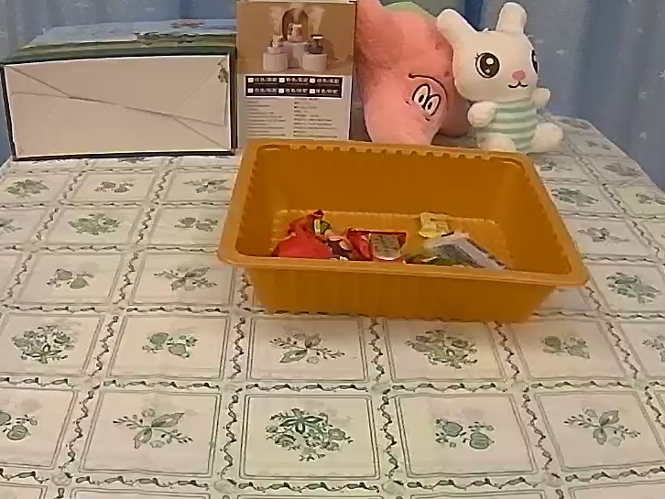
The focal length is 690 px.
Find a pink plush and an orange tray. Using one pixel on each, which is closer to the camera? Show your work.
Pink plush: pixel (405, 80), depth ≈ 76.0 cm
Orange tray: pixel (405, 297), depth ≈ 51.5 cm
Compare the depths: 51.5 < 76.0
Answer: orange tray
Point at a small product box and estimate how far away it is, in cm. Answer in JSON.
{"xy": [295, 75], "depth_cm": 74.2}
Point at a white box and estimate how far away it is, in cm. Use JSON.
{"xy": [121, 107], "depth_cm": 73.0}
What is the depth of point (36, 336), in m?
0.504
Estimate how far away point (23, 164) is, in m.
0.746
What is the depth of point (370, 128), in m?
0.768
